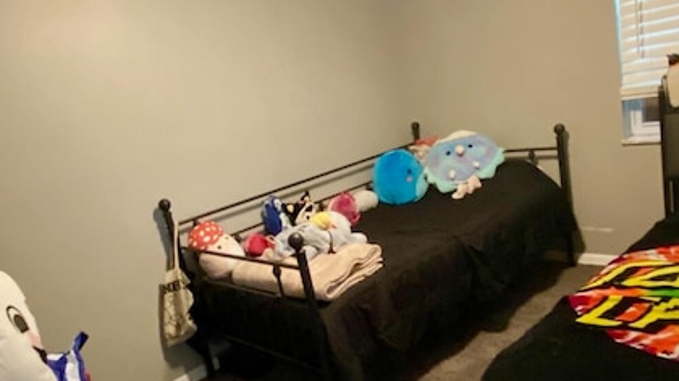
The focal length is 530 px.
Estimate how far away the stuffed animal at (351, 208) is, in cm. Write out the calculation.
Edges: (326, 208), (378, 199)
True size ~ 31.5 cm
Size in pixels = sqrt((378 - 326)**2 + (208 - 199)**2) = 53 px
Depth = focal length * true size / size in pixels = 530 * 31.5 / 53 = 315.0 cm
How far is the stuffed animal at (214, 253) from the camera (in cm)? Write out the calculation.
Edges: (187, 232), (232, 273)
True size ~ 31.0 cm
Size in pixels = sqrt((232 - 187)**2 + (273 - 232)**2) = 61 px
Depth = focal length * true size / size in pixels = 530 * 31.0 / 61 = 269.3 cm
